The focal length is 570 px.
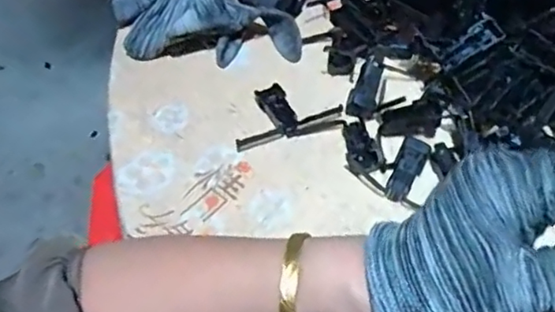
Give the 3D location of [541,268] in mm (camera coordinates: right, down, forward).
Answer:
(103, 44, 220)

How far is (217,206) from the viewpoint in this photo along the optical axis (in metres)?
0.400

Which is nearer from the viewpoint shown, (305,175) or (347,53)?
(305,175)

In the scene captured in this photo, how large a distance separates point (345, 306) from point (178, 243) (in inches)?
4.04

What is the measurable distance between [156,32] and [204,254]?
0.248 meters

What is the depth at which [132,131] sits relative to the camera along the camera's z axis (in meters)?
0.446

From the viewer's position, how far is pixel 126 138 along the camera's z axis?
0.443m

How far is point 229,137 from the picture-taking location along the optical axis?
0.434 m

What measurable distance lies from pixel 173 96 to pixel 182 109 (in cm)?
1.7

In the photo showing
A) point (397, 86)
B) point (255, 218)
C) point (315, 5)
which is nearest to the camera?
point (255, 218)

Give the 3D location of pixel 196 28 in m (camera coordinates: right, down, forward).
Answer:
(-0.067, -0.107, 0.472)

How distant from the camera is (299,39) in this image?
476 mm

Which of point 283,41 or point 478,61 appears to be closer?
point 478,61

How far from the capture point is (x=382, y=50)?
47.7 cm

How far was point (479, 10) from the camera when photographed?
39.8 cm

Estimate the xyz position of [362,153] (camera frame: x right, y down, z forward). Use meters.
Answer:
(0.061, -0.002, 0.404)

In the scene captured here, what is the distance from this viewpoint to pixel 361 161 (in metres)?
0.400

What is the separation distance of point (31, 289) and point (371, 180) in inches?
8.57

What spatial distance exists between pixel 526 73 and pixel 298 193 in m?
0.181

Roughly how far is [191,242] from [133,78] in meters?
0.212

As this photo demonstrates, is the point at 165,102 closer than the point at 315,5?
Yes

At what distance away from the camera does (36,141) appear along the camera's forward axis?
66.53 inches

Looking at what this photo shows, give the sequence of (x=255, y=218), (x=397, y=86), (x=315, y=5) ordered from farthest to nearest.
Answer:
(x=315, y=5)
(x=397, y=86)
(x=255, y=218)
